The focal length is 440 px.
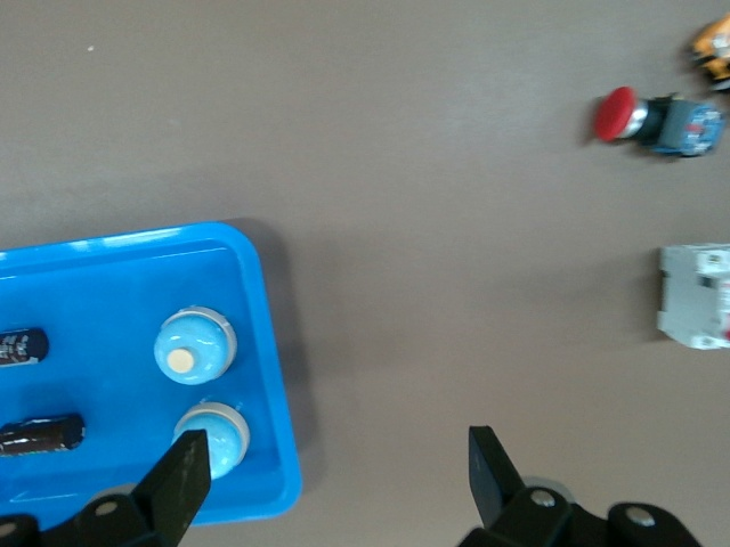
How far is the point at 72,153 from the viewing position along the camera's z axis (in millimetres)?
351

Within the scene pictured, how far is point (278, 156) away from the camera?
13.74 inches

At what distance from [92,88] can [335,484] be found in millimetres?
396

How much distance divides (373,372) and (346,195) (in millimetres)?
154

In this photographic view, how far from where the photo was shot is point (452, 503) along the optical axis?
1.356 feet

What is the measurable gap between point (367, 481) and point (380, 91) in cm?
34.2

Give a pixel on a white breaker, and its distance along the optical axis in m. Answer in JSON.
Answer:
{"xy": [697, 296], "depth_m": 0.324}

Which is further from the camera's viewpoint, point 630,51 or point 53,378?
point 53,378

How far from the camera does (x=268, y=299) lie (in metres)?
0.375

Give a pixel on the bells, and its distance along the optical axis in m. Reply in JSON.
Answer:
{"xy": [194, 347], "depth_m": 0.346}

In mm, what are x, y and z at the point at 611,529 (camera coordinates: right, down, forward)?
(53, 56, 96)

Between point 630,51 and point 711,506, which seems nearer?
point 630,51

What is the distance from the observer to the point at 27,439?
0.374m

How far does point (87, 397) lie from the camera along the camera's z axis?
1.293 ft

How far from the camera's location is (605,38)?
0.326 meters

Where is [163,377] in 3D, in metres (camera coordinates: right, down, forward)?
(-0.181, 0.091, 0.389)

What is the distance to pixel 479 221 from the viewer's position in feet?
1.169

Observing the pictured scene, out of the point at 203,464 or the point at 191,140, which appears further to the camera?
the point at 191,140

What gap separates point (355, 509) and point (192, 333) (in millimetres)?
229
